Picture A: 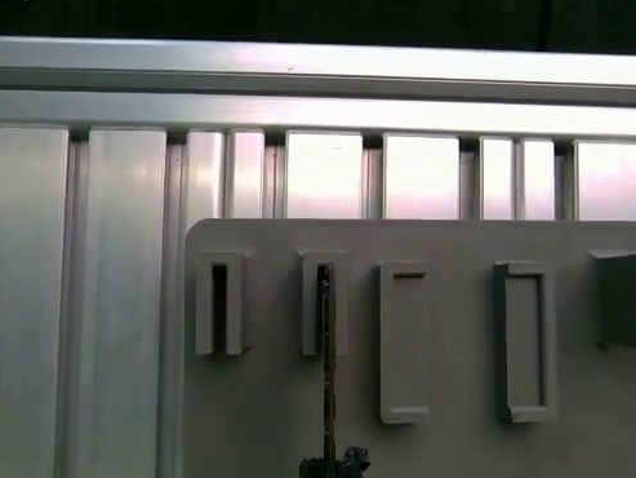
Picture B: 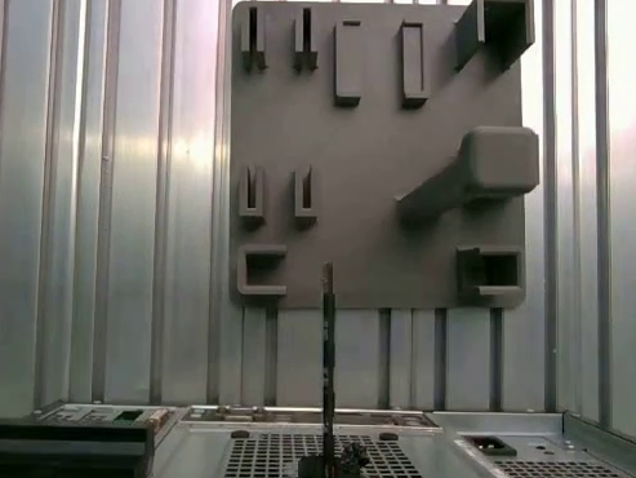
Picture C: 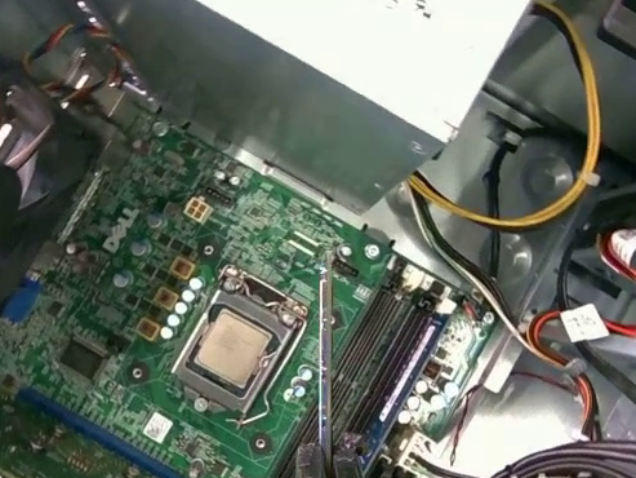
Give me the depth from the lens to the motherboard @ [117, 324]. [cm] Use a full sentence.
Judging by eye, the motherboard @ [117, 324] is 26.6 cm from the camera.

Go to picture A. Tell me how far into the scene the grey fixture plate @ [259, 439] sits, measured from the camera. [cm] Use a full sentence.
The z-distance from the camera to the grey fixture plate @ [259, 439] is 19.0 cm.

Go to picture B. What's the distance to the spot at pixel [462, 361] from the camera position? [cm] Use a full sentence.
The spot at pixel [462, 361] sits 36.0 cm from the camera.

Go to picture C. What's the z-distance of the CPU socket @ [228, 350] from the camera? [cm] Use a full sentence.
The z-distance from the camera to the CPU socket @ [228, 350] is 26.2 cm.

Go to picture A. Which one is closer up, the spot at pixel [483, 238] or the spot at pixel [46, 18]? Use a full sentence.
Of the spot at pixel [46, 18] and the spot at pixel [483, 238], the one nearer the lens is the spot at pixel [483, 238].

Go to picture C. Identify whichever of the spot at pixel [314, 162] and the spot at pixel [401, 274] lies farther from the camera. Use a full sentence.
For the spot at pixel [314, 162] versus the spot at pixel [401, 274], the deeper object is the spot at pixel [401, 274].

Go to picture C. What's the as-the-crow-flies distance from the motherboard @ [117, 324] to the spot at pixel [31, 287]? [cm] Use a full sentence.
The straight-line distance between the motherboard @ [117, 324] and the spot at pixel [31, 287] is 4.9 cm.

